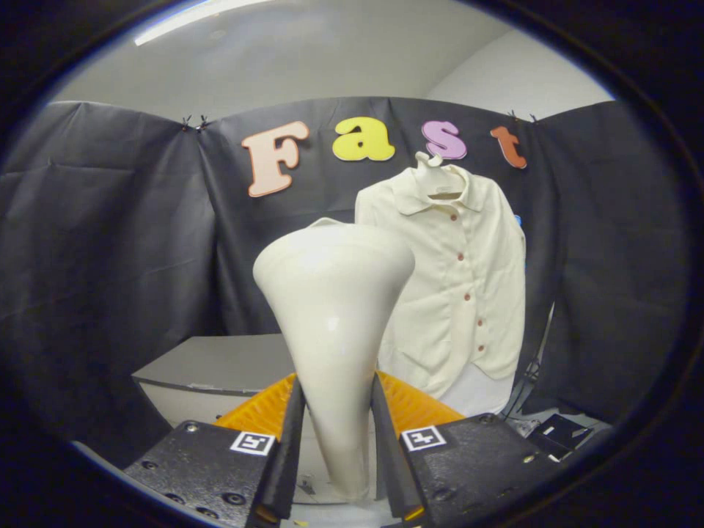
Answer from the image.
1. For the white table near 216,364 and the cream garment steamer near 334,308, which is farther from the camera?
the white table
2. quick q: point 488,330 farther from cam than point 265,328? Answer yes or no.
no
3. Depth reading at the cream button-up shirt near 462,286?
0.466 m
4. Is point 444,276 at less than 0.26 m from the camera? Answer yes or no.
no
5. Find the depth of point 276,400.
0.095 m
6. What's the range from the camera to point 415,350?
0.447 m
